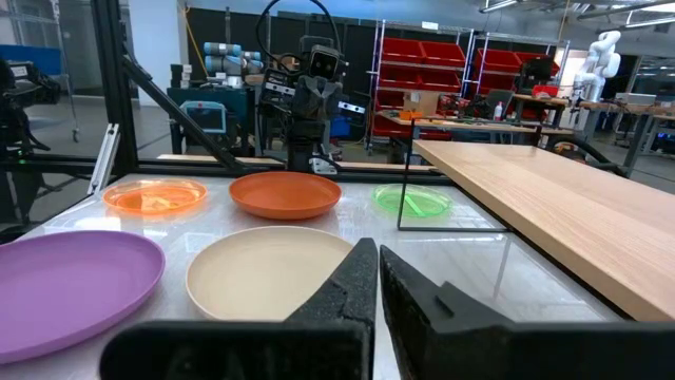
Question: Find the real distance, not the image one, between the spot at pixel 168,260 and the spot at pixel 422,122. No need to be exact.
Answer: 268 cm

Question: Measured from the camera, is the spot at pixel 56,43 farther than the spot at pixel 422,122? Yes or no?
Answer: yes

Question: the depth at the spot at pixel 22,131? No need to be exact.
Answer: 69 cm

